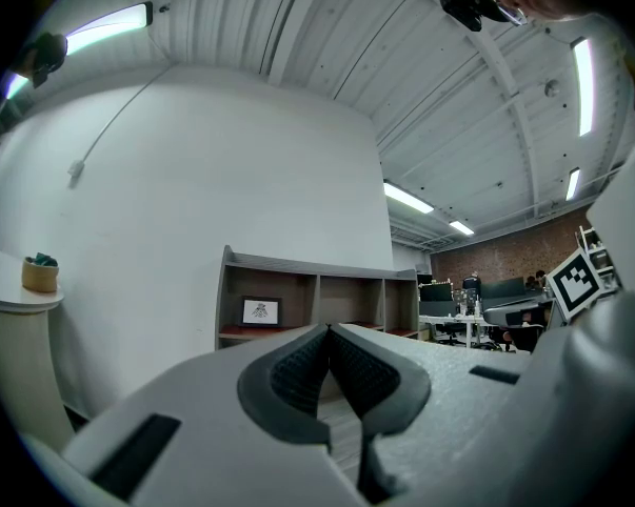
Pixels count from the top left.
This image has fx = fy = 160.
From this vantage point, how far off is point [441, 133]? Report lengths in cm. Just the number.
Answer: 121.4
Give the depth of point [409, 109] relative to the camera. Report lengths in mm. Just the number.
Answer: 1066
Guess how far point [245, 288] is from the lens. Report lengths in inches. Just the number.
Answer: 21.8
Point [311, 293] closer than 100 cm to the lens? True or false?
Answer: True.
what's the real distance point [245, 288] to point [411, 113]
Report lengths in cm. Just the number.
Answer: 199.3
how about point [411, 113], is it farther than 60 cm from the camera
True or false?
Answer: True.
